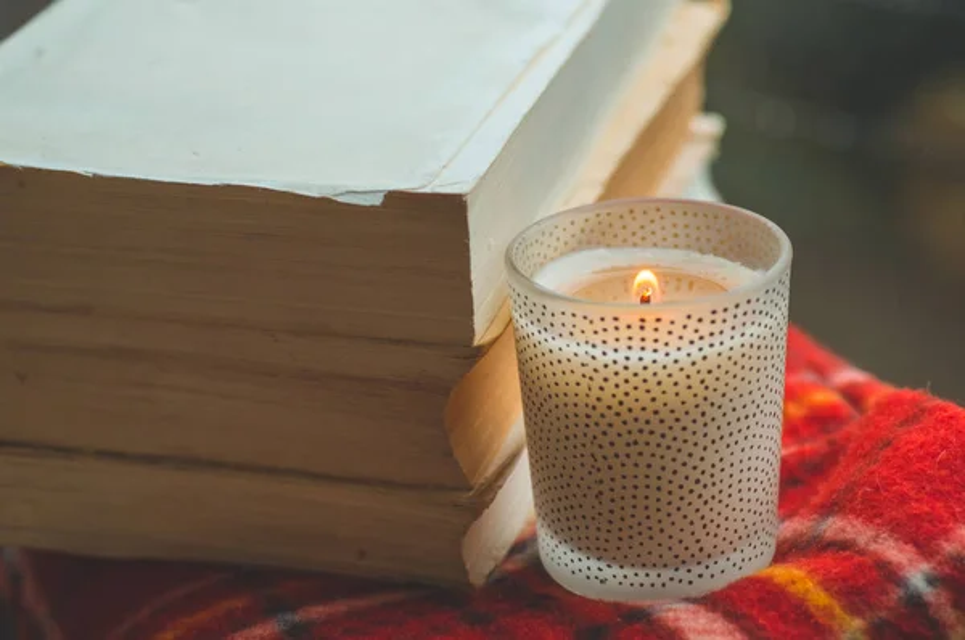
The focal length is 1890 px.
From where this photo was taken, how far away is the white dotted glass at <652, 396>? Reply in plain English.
About 45.9cm.
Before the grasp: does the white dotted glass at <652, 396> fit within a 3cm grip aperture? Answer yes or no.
no
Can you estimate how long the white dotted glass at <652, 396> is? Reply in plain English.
About 10.0cm, I think.
